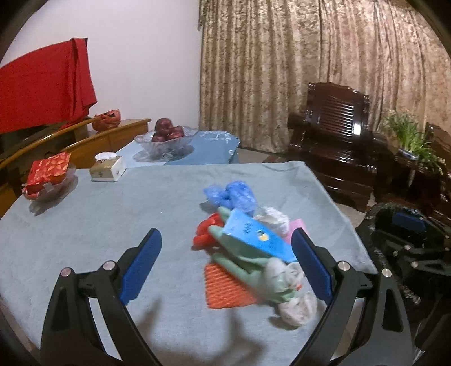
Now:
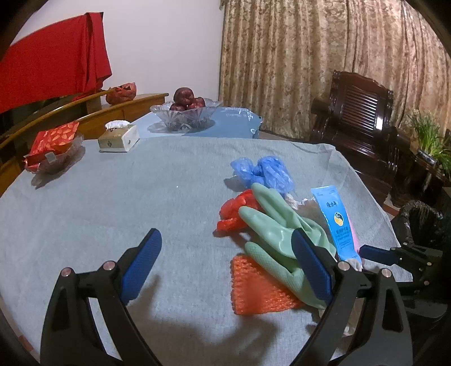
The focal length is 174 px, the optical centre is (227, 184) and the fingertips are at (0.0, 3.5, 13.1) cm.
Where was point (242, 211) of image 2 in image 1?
[211, 229]
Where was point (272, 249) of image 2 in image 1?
[234, 257]
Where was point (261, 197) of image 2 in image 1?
[225, 218]
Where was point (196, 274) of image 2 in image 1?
[177, 280]
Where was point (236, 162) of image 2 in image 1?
[207, 189]
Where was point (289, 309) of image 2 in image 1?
[252, 304]
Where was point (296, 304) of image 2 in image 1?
[256, 299]
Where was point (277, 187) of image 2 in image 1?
[241, 208]
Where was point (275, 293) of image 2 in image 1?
[239, 291]
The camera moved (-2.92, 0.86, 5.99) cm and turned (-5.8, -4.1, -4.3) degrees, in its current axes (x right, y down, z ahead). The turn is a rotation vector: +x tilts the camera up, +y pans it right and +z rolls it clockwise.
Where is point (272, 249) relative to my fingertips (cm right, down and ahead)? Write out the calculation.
Same point in image 1: (234, 257)
Lens distortion: too large to triangulate
Estimated depth ≈ 16.2 cm
Right of the camera ≈ 4.5 cm
Down from the camera ≈ 6.5 cm
From the fingertips = (right, down, depth) − fingertips = (4.5, 6.5, 16.2) − (0.0, 3.5, 13.1) = (4.5, 3.0, 3.1) cm
Between the fingers? no
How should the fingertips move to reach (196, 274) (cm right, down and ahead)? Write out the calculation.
Same point in image 1: (177, 280)
Lens distortion: too large to triangulate
Estimated depth ≈ 17.5 cm
Right of the camera ≈ -3.4 cm
Down from the camera ≈ 10.2 cm
From the fingertips = (right, down, depth) − fingertips = (-3.4, 10.2, 17.5) − (0.0, 3.5, 13.1) = (-3.4, 6.7, 4.4) cm
Between the fingers? no
